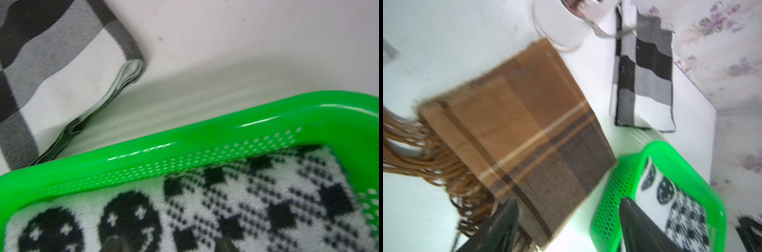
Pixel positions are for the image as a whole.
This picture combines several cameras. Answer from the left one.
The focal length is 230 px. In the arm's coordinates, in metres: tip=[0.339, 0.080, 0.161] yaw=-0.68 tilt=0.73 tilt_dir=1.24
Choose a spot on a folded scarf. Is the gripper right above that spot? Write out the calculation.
Folded scarf: at (258, 219)
Going straight down, the gripper lands at: (197, 215)
Offset right in the image: about 0.047 m
Offset up in the image: about 0.001 m
Image right, in the arm's axes = (cos(yaw), sin(yaw)) = (cos(-0.68), sin(-0.68)) = (0.778, -0.629)
Image up, in the arm's axes = (-sin(yaw), cos(yaw)) = (0.629, 0.778)
Move = offset right * image right + offset up * image up = 0.047 * (0.778, -0.629) + 0.001 * (0.629, 0.778) = (0.037, -0.029) m
Target = tip + move = (0.339, 0.080) + (0.037, -0.029) = (0.376, 0.051) m
Length of the move = sqrt(0.037^2 + (-0.029)^2) = 0.047 m
Lined up (within 0.02 m)? 0.047 >= 0.02, so no
